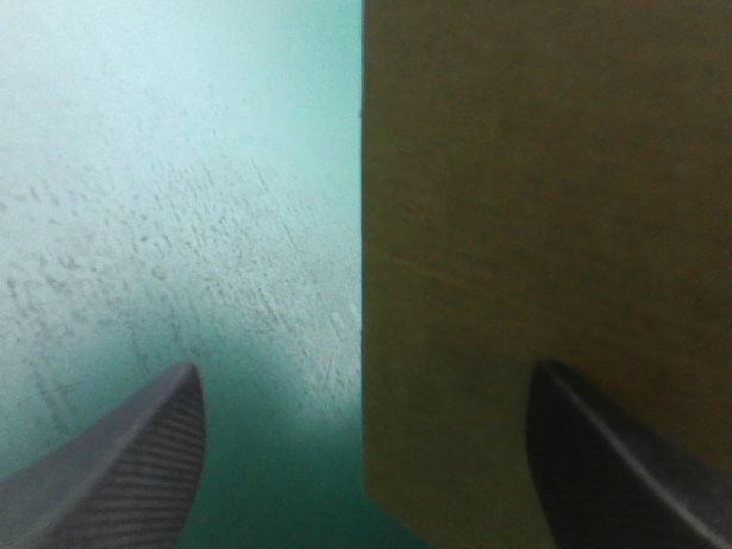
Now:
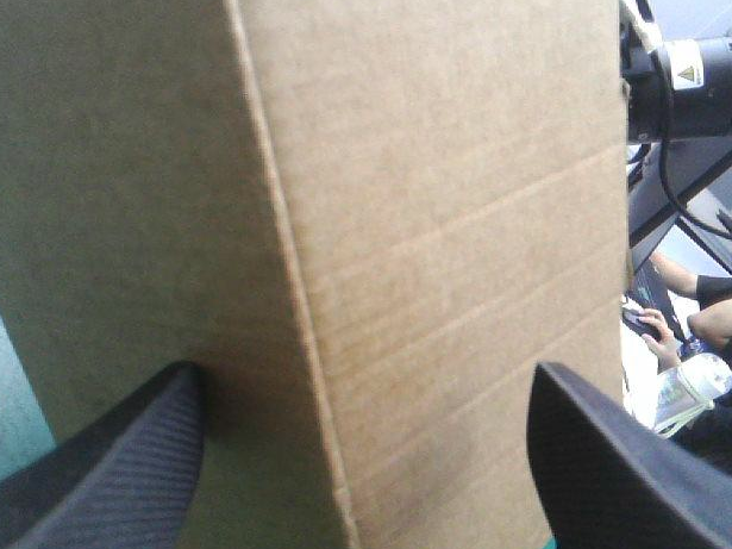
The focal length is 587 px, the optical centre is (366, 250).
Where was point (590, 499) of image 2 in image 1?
on the gripper
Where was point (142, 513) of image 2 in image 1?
on the gripper
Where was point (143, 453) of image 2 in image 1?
on the gripper
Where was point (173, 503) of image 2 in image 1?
on the gripper
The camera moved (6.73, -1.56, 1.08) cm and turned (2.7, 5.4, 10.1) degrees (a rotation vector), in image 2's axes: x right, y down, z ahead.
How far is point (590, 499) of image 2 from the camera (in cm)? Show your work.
Match in image 1: it moves with the camera, so can't triangulate
Estimated depth ≈ 9.2 cm
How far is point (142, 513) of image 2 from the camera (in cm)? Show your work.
Match in image 1: it moves with the camera, so can't triangulate
Estimated depth ≈ 9.0 cm
